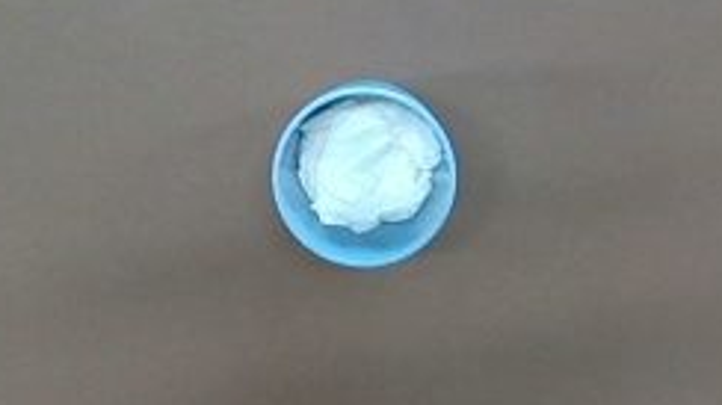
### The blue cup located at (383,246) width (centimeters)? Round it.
roughly 9 cm

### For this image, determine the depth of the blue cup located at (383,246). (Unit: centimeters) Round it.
Estimated at 53 cm.

